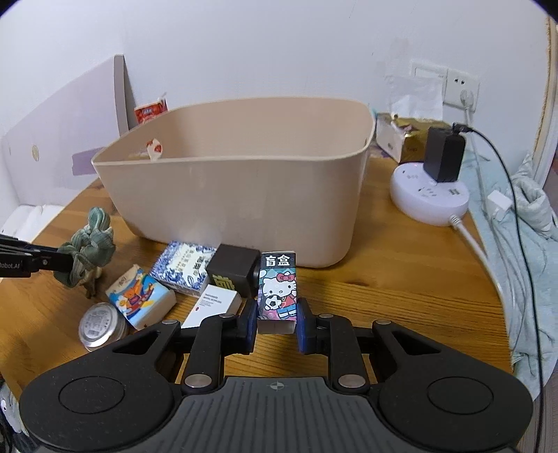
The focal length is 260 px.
The estimated depth of the blue-and-white patterned box located at (187, 267) from the camera is 229 mm.
The round metal tin located at (101, 326) is at a depth of 187 mm.
In camera coordinates, the dark cube box located at (234, 274) has a depth of 209 mm.
The depth of the cartoon tissue pack located at (141, 301) exceeds that of the Hello Kitty blind box located at (278, 289) by 62 mm.
The white power hub located at (431, 195) has a depth from the camera of 265 mm.
In camera coordinates, point (357, 247) has a depth of 258 mm.
In this image, the depth of point (257, 168) is roughly 165 mm.
Between point (309, 77) and point (104, 321), the object deeper in the scene is point (309, 77).
